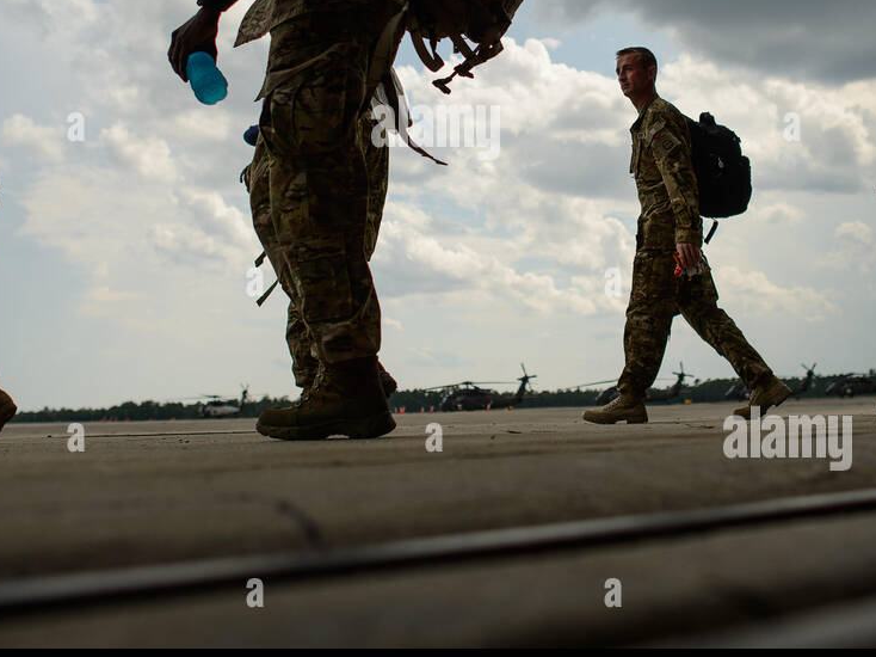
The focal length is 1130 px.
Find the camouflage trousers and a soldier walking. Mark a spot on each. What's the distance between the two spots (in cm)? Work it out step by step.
Camouflage trousers: pixel (320, 184), depth ≈ 278.5 cm
Soldier walking: pixel (310, 37), depth ≈ 283.5 cm
Difference in the image plane ≈ 36.6 cm
Depth difference = 283.5 - 278.5 = 5.0 cm
Total distance = √(difference in the image plane² + depth difference²) = √(36.6² + 5.0²) = 36.9 cm
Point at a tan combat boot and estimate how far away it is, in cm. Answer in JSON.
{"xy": [333, 406], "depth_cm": 268.6}
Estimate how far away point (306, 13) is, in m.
2.84
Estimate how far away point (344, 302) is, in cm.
276.3
